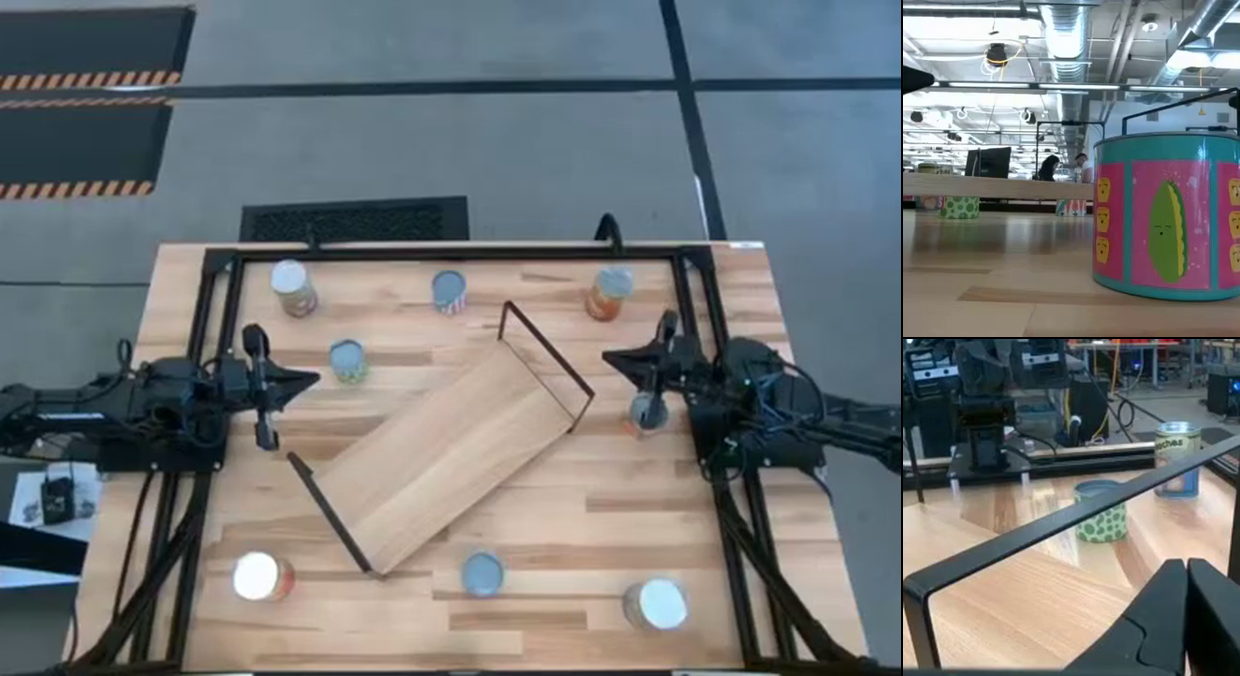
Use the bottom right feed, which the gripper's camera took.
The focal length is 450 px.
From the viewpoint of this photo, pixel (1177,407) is 4061 mm away.
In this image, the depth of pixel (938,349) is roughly 550 mm.
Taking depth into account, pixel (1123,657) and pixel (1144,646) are 4 mm apart.
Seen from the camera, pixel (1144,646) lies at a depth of 64 mm.
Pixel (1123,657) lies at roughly 61 mm from the camera.
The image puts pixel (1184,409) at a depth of 4027 mm.
